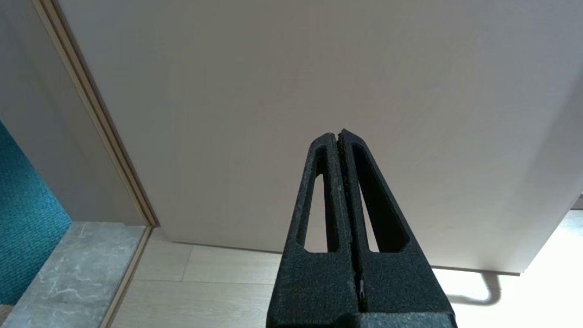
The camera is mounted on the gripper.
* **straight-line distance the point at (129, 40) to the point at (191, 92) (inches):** 5.0
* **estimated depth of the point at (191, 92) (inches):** 25.2
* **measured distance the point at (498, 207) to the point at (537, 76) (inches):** 12.0
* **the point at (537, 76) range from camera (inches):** 20.6
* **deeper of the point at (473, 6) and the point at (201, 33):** point at (201, 33)
